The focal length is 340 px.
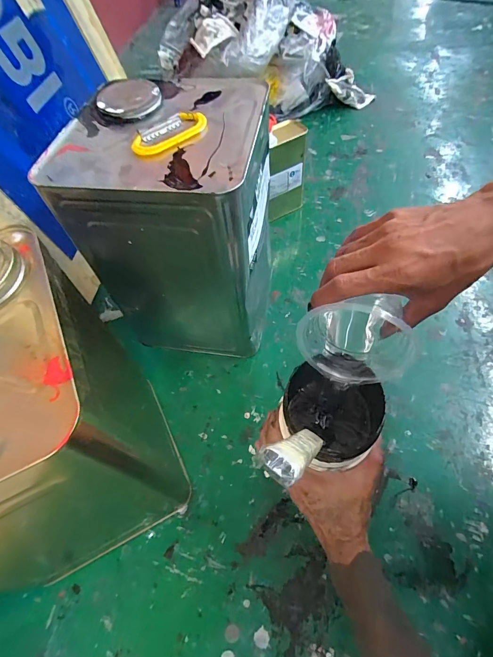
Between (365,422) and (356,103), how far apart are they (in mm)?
1063

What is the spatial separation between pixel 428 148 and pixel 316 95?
36.2 centimetres

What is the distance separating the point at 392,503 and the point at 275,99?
3.453 feet

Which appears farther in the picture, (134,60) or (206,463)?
(134,60)

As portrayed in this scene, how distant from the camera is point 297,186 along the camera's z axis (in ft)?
2.47

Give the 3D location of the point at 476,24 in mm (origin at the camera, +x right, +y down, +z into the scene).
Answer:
(895, -1183, 1305)

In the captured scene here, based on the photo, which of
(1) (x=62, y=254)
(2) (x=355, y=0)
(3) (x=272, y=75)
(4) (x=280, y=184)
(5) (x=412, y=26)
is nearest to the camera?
(1) (x=62, y=254)

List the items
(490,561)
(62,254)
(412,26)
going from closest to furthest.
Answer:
1. (490,561)
2. (62,254)
3. (412,26)

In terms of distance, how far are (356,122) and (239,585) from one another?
114.5 cm

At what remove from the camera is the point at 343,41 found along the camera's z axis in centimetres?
134.2

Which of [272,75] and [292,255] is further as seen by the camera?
[272,75]

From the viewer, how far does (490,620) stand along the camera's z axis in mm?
404

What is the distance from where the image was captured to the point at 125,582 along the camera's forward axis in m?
0.45

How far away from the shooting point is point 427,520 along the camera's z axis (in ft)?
1.52

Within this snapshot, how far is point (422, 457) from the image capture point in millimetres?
509

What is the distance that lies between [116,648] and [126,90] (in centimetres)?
70.2

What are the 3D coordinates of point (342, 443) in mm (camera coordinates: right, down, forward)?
(108, 129, 377)

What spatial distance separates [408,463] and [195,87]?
2.011ft

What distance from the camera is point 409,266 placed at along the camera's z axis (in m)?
0.28

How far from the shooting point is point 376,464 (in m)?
0.37

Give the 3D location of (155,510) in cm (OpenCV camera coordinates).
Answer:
(-13.2, 26.5, 48.9)

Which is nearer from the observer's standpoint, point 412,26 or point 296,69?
point 296,69

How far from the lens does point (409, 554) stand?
44.3 centimetres
